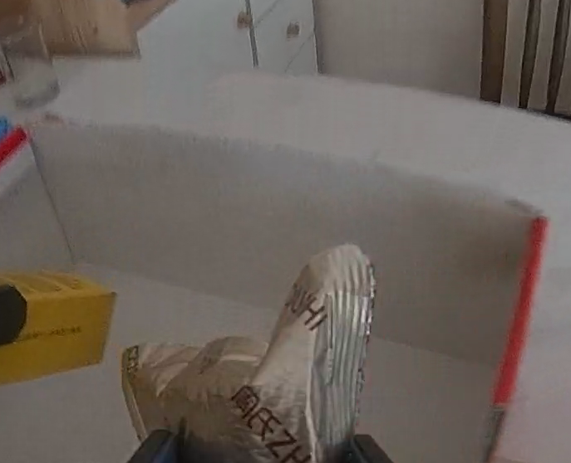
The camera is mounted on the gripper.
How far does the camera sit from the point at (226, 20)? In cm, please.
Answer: Depth: 82.7 cm.
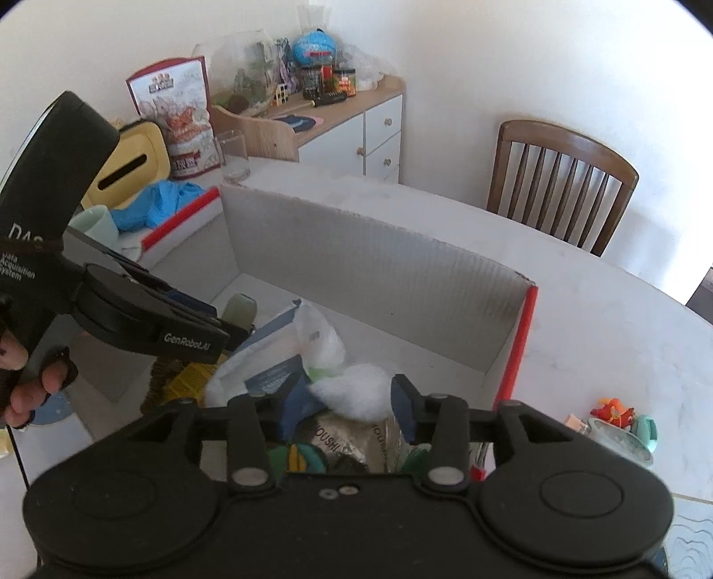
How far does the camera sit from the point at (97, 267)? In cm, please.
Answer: Depth: 11.2 cm.
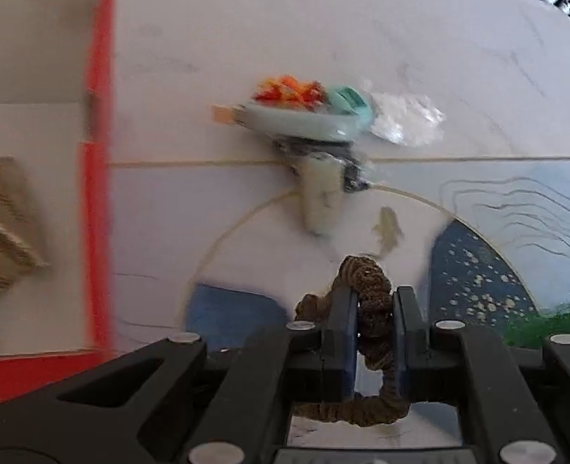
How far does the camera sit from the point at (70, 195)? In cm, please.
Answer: Depth: 30.9 cm.
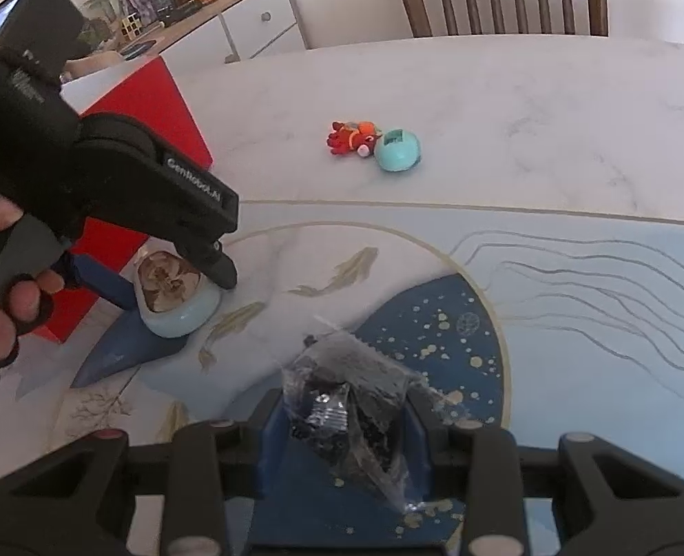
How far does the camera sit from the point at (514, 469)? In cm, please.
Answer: Depth: 7.7 cm.
